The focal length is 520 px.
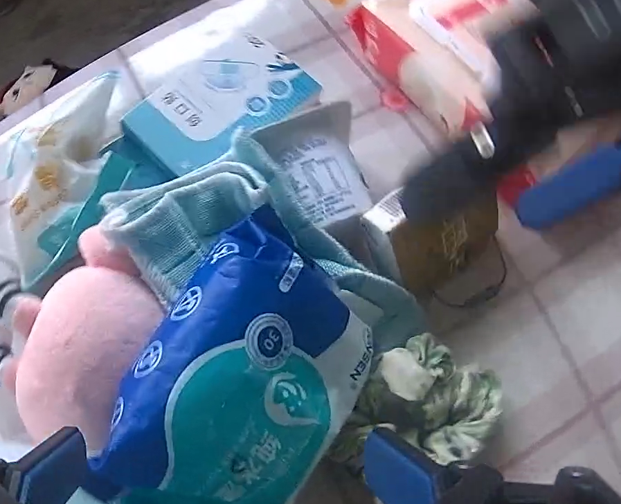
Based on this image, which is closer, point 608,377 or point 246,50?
point 608,377

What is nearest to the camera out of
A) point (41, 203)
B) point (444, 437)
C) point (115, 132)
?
point (444, 437)

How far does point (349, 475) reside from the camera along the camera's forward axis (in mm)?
236

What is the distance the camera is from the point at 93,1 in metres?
1.09

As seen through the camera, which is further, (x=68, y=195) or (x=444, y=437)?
(x=68, y=195)

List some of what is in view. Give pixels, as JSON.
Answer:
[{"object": "pink plush", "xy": [81, 342]}, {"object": "teal towel", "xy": [192, 217]}, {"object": "blue-and-teal tissue pack", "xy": [240, 383]}]

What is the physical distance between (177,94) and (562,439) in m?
0.30

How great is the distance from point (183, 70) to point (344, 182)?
144 millimetres

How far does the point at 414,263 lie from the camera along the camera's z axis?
25.1 centimetres

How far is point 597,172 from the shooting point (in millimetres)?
204

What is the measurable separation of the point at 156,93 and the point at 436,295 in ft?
0.70

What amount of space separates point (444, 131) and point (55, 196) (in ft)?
0.76

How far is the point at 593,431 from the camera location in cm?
22.6

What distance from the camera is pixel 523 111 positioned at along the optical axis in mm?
147

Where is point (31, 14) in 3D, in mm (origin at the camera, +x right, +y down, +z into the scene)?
(-685, -646, 1106)

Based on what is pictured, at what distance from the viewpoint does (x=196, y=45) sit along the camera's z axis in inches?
13.90

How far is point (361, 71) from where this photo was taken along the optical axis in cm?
33.4

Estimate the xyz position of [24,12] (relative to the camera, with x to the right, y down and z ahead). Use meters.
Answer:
(-0.711, -0.660, 1.112)
